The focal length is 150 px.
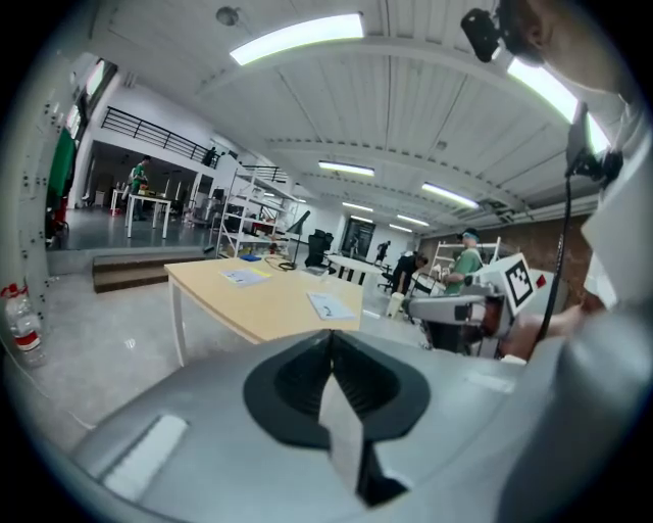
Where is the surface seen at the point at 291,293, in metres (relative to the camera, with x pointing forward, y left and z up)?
(0.798, 0.201, -0.214)

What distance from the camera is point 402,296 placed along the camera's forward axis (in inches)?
99.34

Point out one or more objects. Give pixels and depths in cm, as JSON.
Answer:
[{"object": "table", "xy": [255, 297], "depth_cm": 64.0}]

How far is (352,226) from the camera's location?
17.684ft

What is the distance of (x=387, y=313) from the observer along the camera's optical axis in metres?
2.567

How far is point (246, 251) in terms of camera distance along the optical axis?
119.35 inches

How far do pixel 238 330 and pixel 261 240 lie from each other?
3.089m

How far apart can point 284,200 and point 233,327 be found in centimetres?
438.2

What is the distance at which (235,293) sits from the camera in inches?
23.96

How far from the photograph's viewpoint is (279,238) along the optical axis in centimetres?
399.2

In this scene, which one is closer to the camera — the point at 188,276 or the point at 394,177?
the point at 188,276

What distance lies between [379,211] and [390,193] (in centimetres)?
78.7

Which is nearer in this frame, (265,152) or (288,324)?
(288,324)

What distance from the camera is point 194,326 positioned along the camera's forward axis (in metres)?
1.073

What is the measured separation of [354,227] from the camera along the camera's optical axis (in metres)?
5.370

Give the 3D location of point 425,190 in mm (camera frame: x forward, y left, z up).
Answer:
(3325, -2430, 1585)

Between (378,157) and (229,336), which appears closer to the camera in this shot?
(229,336)

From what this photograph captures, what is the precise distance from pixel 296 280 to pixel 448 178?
117.22 inches
